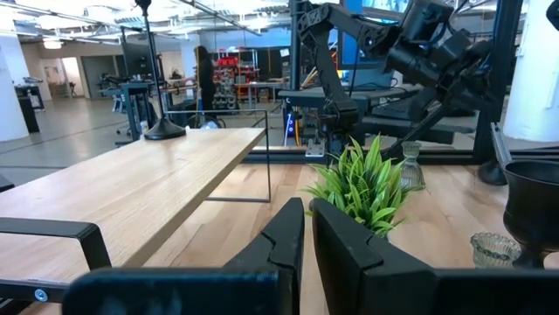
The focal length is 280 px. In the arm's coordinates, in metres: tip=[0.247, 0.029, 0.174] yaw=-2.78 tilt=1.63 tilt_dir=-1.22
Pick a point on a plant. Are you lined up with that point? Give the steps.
Plant: pixel (362, 189)
Where the gripper would land, going straight down: below the picture
Error right in the picture ≈ 0.069 m
Error up in the picture ≈ 0.168 m
Picture right, in the arm's axes = (cos(yaw), sin(yaw)) = (cos(-2.78), sin(-2.78)) = (-0.935, -0.354)
Picture up, in the arm's axes = (-sin(yaw), cos(yaw)) = (0.354, -0.935)
Move = error right · picture right + error up · picture up = 0.069 · (-0.935, -0.354) + 0.168 · (0.354, -0.935) = (-0.005, -0.182) m
New position = tip + move = (0.247, 0.029) + (-0.005, -0.182) = (0.242, -0.153) m
Length of the move = √((-0.005)² + (-0.182)²) = 0.182 m
Lined up (within 0.02 m)? 0.182 ≥ 0.02, so no
